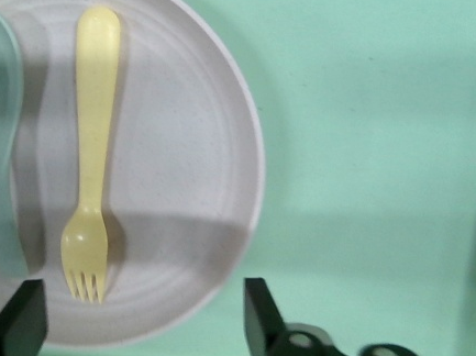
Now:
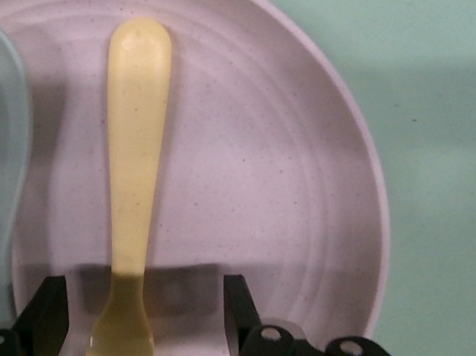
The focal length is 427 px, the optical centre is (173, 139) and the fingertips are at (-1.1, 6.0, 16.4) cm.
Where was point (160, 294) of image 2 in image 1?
[114, 205]
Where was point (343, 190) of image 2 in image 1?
[241, 135]
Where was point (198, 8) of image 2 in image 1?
[138, 0]
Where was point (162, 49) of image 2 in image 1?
[113, 30]
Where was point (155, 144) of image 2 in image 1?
[109, 98]
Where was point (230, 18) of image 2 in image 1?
[159, 7]
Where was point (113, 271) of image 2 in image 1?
[80, 188]
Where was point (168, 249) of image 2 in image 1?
[121, 174]
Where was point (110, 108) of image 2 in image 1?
[78, 71]
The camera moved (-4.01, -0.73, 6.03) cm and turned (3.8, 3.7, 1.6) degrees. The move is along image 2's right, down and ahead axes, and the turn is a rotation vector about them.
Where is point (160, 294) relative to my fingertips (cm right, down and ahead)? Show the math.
In image 1: (114, 205)
Lens distortion: small
Corrected for the turn = (114, 205) rotated by (-3.8, -3.7, -1.6) degrees = (87, 237)
Disparity in x = 87 − 160 = -73 px
Pixels from centre = 87 − 173 = -86 px
Depth = (focal length × move right − pixels from centre × move ahead) / disparity = (427 × (-4.01) − (-86) × 6.03) / (-73) = (-1712.27 − (-518.58)) / (-73) = -1193.69 / (-73) = 16.4 cm
Right of the camera = (x − centre x) × depth / focal length = (160 − 173) × 16.4 / 427 = -0.5 cm
Down from the camera = (y − centre y) × depth / focal length = (294 − 139) × 16.4 / 427 = 6.0 cm
From the fingertips = (right, down, depth) − fingertips = (-0.5, 6.0, 16.4) − (-1.1, 6.0, 16.4) = (0.6, 0.0, 0.0) cm
Between the fingers? yes
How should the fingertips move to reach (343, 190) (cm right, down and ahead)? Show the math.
In image 1: (241, 135)
Lens distortion: small
Corrected for the turn = (241, 135) rotated by (-3.8, -3.7, -1.6) degrees = (213, 162)
Disparity in x = 213 − 343 = -130 px
Pixels from centre = 213 − 173 = 40 px
Depth = (focal length × move right − pixels from centre × move ahead) / disparity = (427 × (-4.01) − 40 × 6.03) / (-130) = (-1712.27 − 241.2) / (-130) = -1953.47 / (-130) = 15.0 cm
Right of the camera = (x − centre x) × depth / focal length = (343 − 173) × 15.0 / 427 = 6.0 cm
Down from the camera = (y − centre y) × depth / focal length = (190 − 139) × 15.0 / 427 = 1.8 cm
From the fingertips = (right, down, depth) − fingertips = (6.0, 1.8, 15.0) − (-1.1, 6.0, 16.4) = (7.1, -4.2, -1.4) cm
Between the fingers? no
